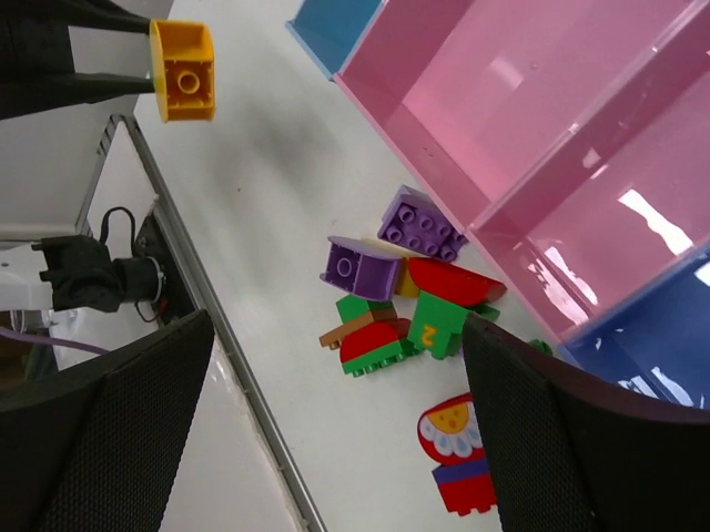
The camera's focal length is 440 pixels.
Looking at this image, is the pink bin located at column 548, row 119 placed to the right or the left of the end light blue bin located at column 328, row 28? right
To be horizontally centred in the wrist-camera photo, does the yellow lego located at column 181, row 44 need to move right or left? right
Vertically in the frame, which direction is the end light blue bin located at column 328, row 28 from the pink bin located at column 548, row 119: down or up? up
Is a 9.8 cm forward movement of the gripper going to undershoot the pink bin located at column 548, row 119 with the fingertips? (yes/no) yes
